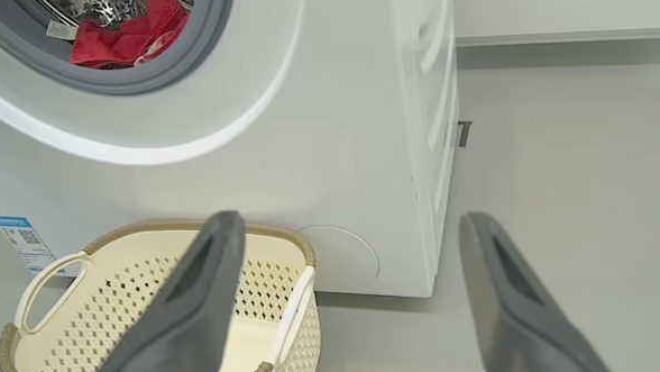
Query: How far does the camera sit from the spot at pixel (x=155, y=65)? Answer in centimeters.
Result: Approx. 56.1 cm.
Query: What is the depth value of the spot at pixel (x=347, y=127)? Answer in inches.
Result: Approx. 21.0 in.
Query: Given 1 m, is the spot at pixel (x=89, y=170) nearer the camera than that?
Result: Yes.
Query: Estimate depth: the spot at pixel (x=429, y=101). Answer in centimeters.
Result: Approx. 62.6 cm.
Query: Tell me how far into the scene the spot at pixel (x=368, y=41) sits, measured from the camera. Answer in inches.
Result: Approx. 18.9 in.
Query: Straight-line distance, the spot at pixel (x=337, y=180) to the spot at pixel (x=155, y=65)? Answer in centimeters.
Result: Approx. 21.4 cm.
